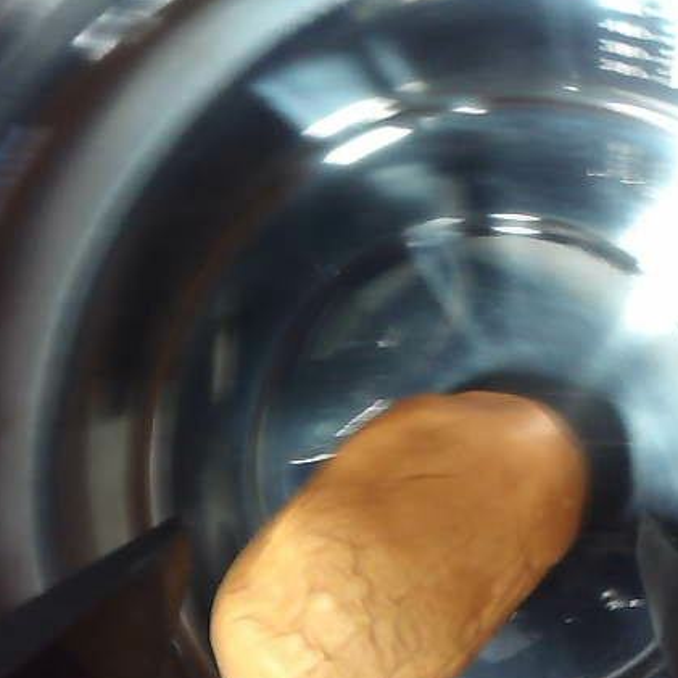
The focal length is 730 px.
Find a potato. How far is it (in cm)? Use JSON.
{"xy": [374, 588], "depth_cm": 13.5}
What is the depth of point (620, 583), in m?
0.19
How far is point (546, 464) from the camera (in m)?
0.14
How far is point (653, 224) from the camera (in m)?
0.17
